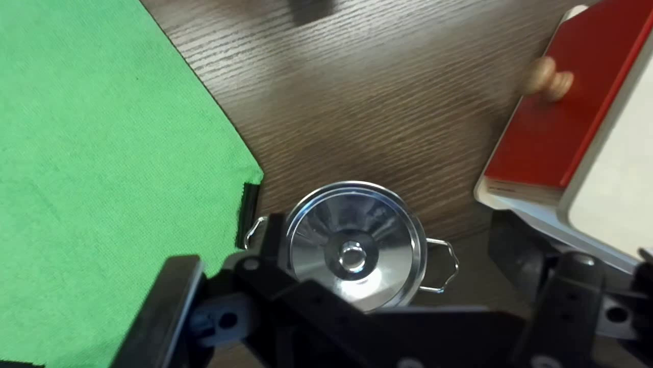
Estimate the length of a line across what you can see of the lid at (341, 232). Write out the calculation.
True size ≈ 10.2 cm
Edge pixels: (292, 209), (424, 273)
Apparent size = sqrt((424 - 292)^2 + (273 - 209)^2) = 147 px
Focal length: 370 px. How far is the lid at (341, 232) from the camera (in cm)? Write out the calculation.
Depth = focal length * true size / apparent size = 370 * 10.2 / 147 = 25.7 cm
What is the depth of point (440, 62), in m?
0.269
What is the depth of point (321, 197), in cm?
25.4
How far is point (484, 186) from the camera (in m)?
0.265
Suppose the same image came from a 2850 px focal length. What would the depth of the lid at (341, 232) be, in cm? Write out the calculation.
Depth = focal length * true size / apparent size = 2850 * 10.2 / 147 = 197.8 cm
